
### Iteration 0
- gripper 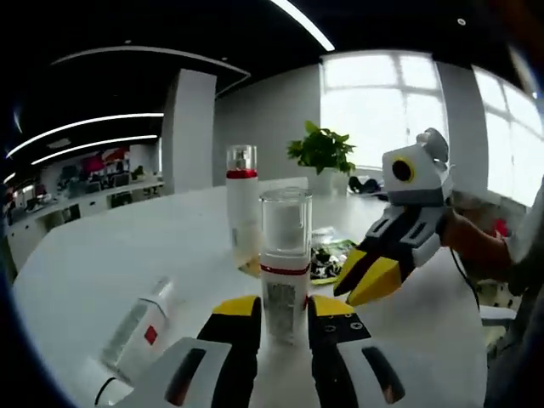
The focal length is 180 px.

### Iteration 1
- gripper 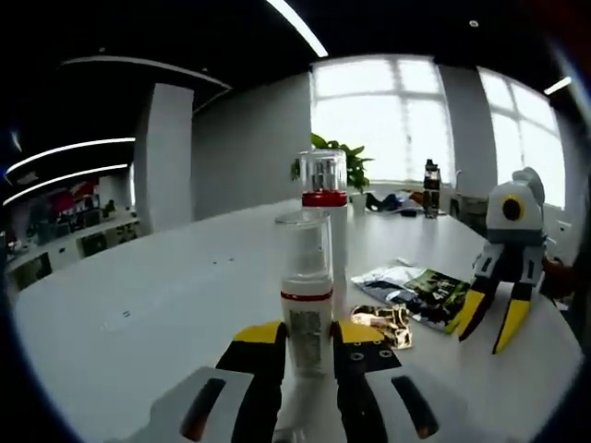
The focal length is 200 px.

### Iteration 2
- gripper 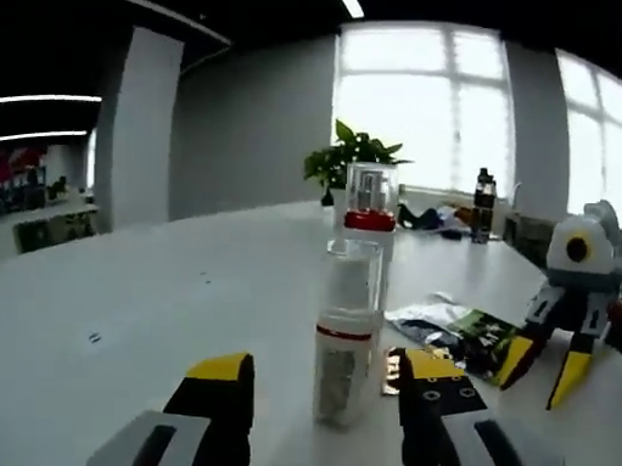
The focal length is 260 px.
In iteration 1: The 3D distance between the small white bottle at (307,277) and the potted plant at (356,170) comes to 845 millimetres.
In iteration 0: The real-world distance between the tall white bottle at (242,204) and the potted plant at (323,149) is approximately 724 millimetres.
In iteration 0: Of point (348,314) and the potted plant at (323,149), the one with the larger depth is the potted plant at (323,149).
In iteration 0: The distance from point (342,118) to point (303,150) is 1676 millimetres.
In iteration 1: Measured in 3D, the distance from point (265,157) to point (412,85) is 2208 millimetres.
